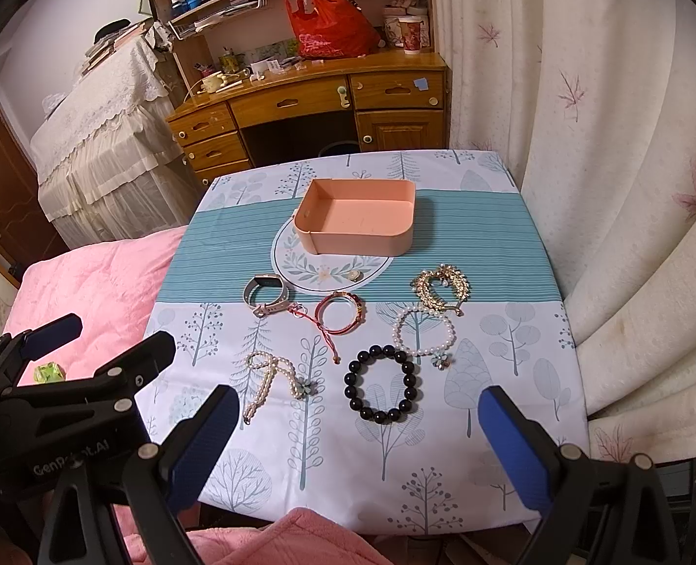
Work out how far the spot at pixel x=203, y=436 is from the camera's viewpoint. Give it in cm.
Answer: 7.9 centimetres
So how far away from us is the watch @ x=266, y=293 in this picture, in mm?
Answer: 431 millimetres
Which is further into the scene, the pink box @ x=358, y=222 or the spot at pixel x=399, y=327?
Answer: the pink box @ x=358, y=222
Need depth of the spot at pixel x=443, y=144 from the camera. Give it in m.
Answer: 1.065 metres
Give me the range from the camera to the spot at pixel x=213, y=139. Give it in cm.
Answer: 113.3 centimetres
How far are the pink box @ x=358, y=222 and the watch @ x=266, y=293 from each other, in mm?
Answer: 183 millimetres
